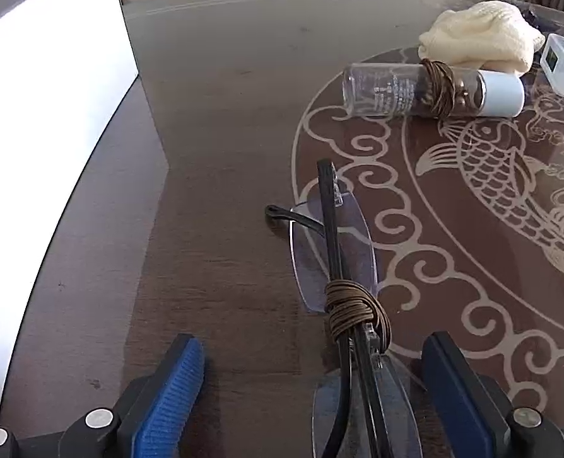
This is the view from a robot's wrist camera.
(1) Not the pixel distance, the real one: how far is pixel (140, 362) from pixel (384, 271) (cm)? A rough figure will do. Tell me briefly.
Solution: That's roughly 10 cm.
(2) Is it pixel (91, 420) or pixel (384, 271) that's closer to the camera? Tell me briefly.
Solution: The closer one is pixel (91, 420).
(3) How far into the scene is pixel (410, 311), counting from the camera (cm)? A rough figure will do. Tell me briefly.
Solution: Around 13 cm.
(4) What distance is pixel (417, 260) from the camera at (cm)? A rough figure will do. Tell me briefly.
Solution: Depth: 14 cm.
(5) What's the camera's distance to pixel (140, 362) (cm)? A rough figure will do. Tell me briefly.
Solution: Approximately 12 cm.
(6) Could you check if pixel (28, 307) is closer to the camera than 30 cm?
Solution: Yep.
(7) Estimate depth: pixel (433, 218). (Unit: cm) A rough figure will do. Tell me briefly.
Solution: About 16 cm from the camera.
